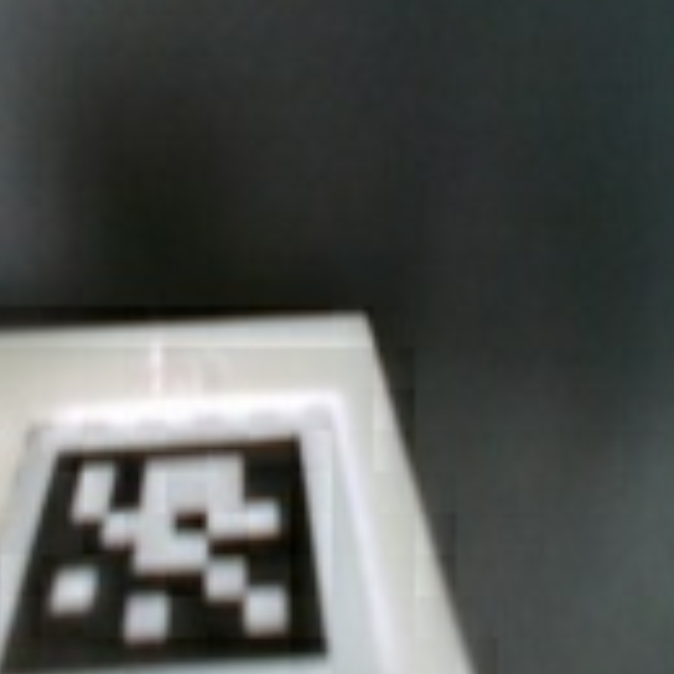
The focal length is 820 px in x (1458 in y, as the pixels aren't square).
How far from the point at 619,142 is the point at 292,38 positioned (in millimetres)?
40

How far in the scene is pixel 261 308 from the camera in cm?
9.9

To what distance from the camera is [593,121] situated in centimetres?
10.1

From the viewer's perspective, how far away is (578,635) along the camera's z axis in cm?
11.2

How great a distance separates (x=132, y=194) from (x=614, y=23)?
0.057 meters

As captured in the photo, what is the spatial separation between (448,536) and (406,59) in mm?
35

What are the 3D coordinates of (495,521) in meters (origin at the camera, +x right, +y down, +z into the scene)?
(0.020, 0.013, 0.108)

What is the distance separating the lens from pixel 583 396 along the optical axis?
0.106m

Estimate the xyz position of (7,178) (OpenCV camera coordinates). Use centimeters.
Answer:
(-3.9, -1.0, 9.3)

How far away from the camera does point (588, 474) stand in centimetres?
10.8

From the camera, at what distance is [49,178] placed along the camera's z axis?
94mm

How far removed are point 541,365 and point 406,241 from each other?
0.020 meters

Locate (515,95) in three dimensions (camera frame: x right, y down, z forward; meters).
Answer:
(0.021, -0.016, 0.099)

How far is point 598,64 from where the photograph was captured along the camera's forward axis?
100 mm

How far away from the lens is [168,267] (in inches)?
3.82

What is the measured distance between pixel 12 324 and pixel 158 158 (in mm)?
21

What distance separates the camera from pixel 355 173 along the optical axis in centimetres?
9.8
